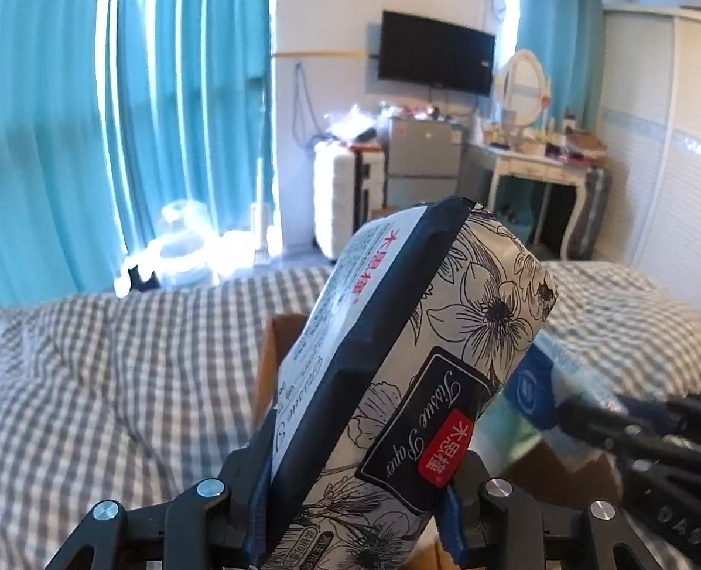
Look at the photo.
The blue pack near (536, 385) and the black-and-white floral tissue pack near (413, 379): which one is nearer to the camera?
the black-and-white floral tissue pack

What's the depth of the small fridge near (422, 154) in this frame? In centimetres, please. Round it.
around 174 centimetres

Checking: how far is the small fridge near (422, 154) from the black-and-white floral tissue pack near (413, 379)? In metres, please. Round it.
around 1.84 metres

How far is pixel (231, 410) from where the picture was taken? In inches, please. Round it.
around 12 inches

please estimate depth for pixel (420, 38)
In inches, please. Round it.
around 66 inches

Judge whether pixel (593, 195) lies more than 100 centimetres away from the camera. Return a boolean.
true

